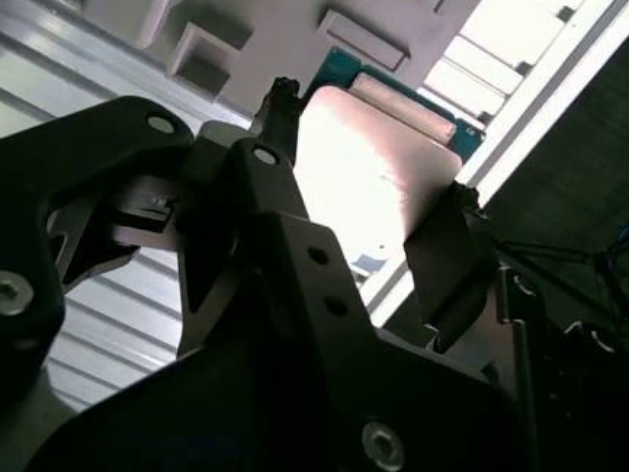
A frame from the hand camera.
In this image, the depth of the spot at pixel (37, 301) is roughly 6.5 cm.
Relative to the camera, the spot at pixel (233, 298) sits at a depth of 9.1 cm.
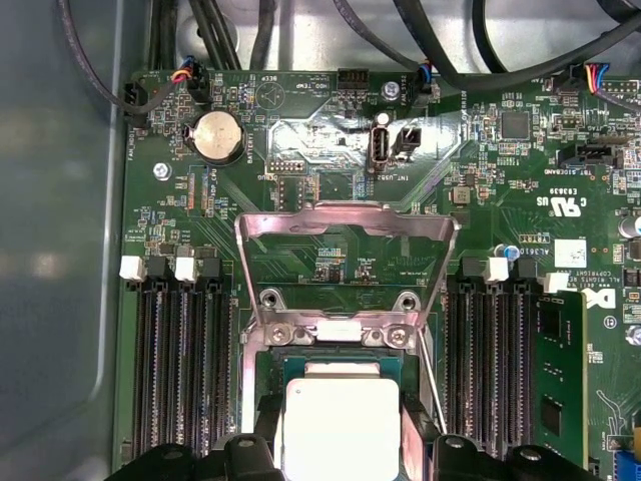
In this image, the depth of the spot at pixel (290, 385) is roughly 15.0 cm.
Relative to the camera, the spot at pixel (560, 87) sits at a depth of 16.3 cm.
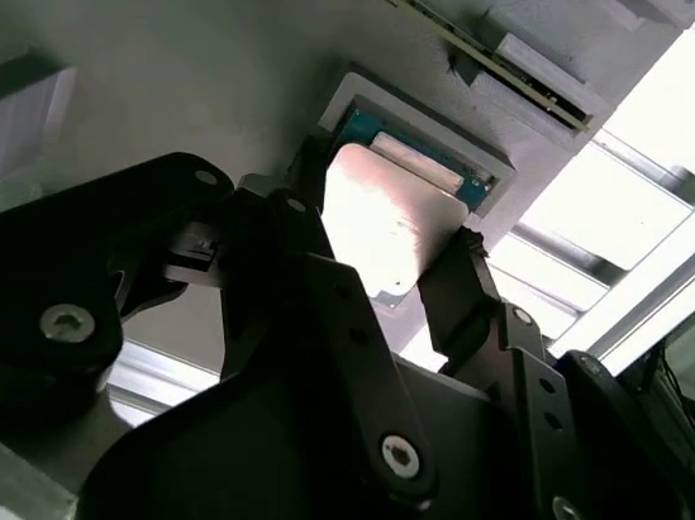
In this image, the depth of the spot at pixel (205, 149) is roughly 15.5 cm.
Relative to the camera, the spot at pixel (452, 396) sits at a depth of 8.7 cm.
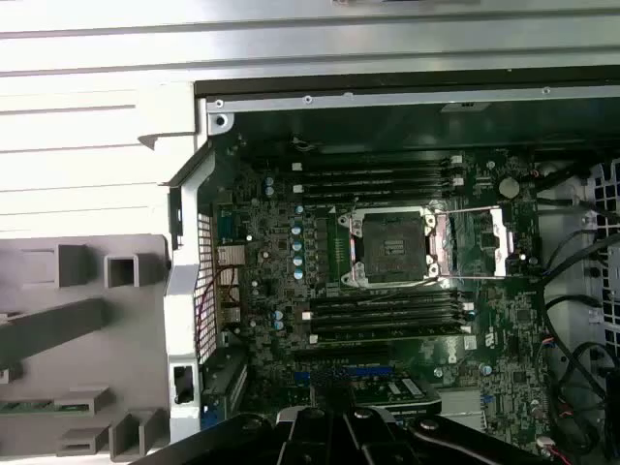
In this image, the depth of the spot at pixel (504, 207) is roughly 36.8 cm.
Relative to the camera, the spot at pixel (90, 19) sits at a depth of 38.4 cm.
